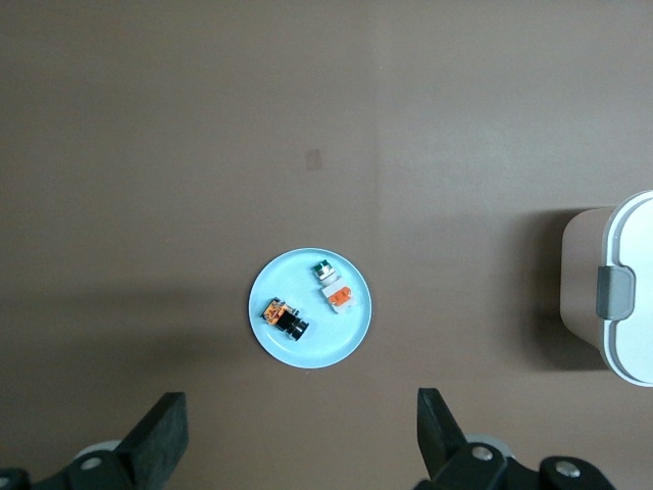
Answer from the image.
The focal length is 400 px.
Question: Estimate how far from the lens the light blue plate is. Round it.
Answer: 0.61m.

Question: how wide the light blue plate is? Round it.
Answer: 0.18m.

